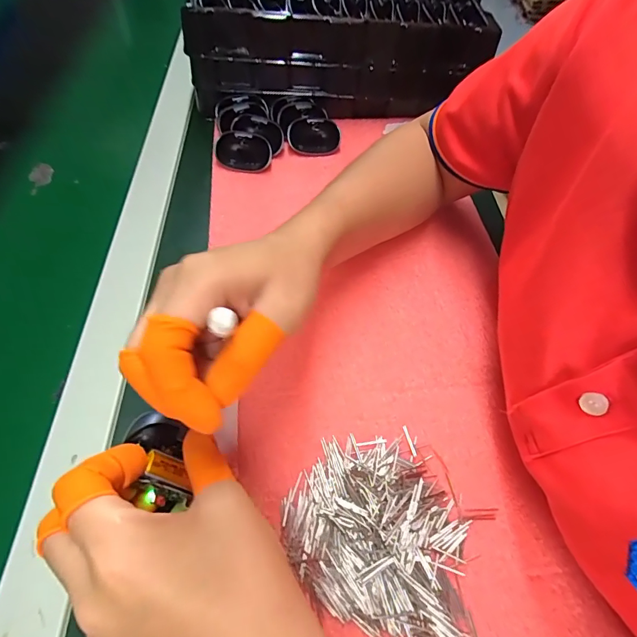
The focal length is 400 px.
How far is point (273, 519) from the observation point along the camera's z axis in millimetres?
246

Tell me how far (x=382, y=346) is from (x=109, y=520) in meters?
0.217

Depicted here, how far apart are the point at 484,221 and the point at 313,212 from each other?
0.699 feet

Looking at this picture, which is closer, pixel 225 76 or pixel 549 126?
pixel 549 126

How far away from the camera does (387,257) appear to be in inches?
14.57

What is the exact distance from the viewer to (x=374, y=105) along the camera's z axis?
48.6cm

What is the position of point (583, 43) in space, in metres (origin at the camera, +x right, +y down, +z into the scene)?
(0.141, -0.146, 0.213)

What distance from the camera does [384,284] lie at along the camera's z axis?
35.4cm

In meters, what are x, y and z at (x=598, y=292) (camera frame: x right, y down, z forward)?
(0.140, -0.013, 0.201)

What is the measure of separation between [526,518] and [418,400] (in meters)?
0.098

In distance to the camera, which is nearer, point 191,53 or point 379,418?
point 379,418

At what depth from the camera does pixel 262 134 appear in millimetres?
430

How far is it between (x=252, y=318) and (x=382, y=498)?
148 mm

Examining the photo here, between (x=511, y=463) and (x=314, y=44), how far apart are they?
449 mm

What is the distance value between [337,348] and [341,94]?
0.327 m

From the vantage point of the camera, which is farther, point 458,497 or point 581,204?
point 458,497

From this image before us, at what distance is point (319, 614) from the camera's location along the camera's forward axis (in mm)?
223

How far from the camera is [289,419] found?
28.1 centimetres

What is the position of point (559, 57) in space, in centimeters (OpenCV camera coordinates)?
(14.0, -15.1, 23.3)

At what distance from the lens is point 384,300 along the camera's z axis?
1.133 feet

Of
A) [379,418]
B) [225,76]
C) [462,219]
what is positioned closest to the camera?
[379,418]

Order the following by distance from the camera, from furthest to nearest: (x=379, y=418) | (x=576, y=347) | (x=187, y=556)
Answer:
(x=379, y=418) → (x=576, y=347) → (x=187, y=556)

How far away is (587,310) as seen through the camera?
0.668 ft
